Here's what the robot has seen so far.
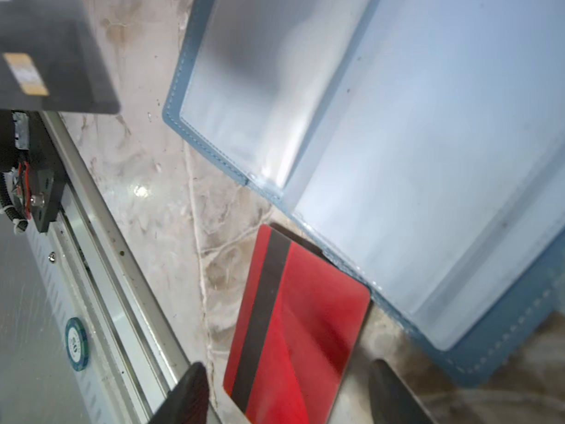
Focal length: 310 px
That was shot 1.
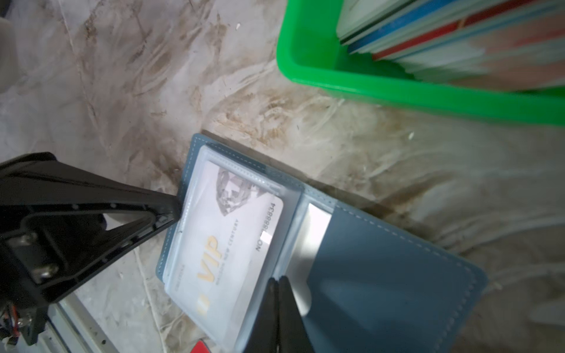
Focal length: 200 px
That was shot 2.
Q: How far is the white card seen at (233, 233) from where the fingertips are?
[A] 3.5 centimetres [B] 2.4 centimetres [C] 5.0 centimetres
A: A
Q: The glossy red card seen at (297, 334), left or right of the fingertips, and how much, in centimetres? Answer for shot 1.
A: 0.3 centimetres right
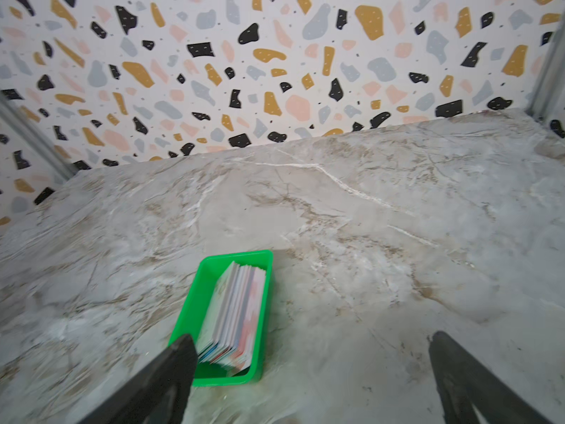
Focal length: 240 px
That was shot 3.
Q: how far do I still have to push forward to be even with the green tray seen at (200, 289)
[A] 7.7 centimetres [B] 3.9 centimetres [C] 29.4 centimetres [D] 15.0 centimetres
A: D
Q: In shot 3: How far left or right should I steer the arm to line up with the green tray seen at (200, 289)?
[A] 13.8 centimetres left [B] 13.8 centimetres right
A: A
